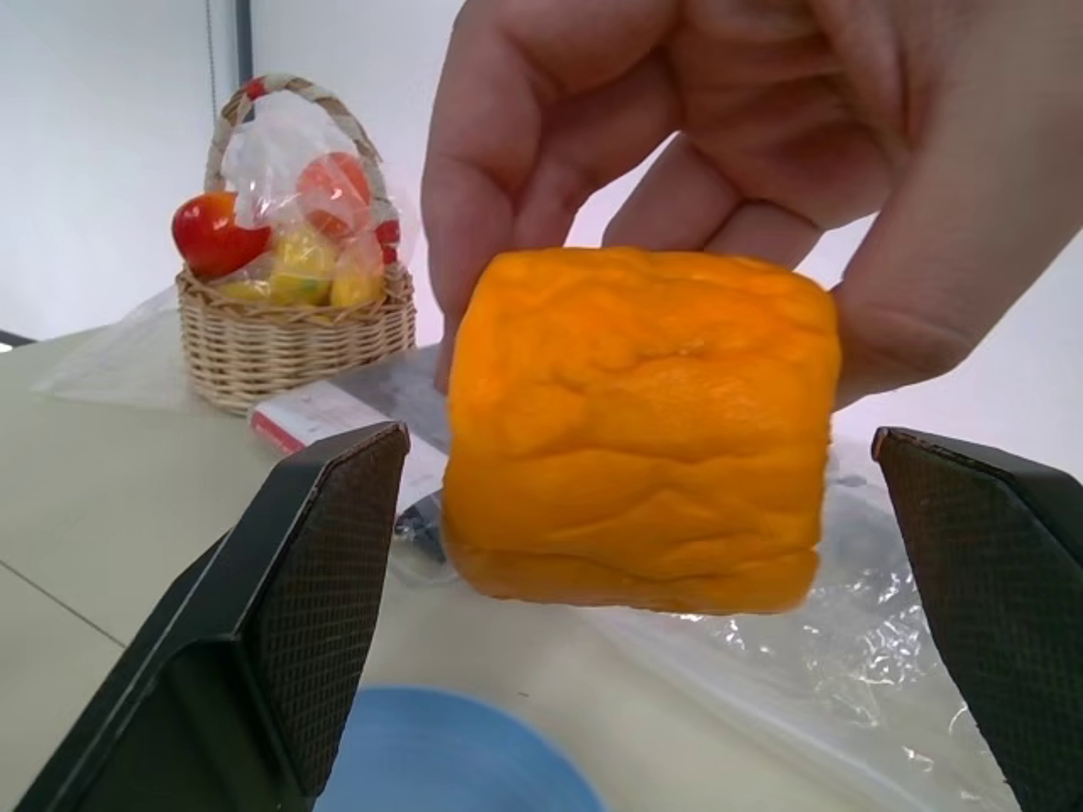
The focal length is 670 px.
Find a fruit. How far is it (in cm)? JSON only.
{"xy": [642, 427], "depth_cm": 9.1}
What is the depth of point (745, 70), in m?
0.12
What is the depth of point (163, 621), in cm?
5.8
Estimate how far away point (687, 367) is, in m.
0.09
